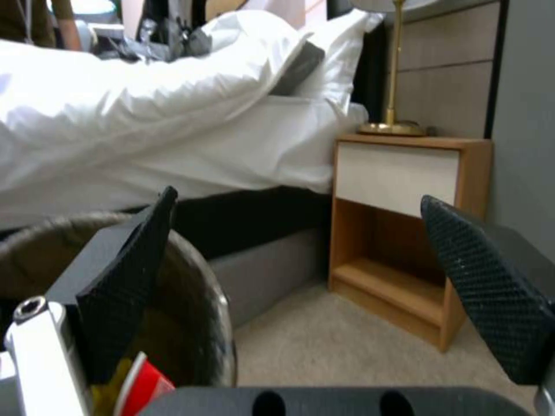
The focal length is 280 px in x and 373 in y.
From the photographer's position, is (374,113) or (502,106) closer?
(502,106)

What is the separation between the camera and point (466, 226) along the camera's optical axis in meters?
0.097

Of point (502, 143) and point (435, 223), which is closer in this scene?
point (435, 223)

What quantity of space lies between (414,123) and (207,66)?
63.8 cm

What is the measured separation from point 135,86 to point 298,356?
58.9 centimetres

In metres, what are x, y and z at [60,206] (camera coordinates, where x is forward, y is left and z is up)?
(0.511, 0.400, 0.004)

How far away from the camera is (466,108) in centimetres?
87.4

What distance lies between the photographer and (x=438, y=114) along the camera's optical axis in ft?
3.061

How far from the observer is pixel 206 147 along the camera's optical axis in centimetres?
67.4

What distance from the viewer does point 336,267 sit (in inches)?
39.71

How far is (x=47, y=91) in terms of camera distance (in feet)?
1.471

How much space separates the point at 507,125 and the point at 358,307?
0.594 meters

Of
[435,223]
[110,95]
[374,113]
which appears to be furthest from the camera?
[374,113]

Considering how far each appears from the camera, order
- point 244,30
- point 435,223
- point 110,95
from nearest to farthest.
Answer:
point 435,223 < point 110,95 < point 244,30

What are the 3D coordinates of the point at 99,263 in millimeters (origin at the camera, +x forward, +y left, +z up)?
(82, 53, -12)

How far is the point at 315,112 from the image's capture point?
0.877 meters

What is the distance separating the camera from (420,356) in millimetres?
719

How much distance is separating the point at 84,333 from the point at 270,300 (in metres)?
0.869

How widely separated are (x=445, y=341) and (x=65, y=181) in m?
0.907

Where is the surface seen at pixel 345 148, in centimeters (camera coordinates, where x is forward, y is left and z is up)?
(89.2, -20.9, 14.3)

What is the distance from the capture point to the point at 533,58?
751 millimetres

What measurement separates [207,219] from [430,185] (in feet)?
1.881

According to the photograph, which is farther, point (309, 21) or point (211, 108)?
point (309, 21)
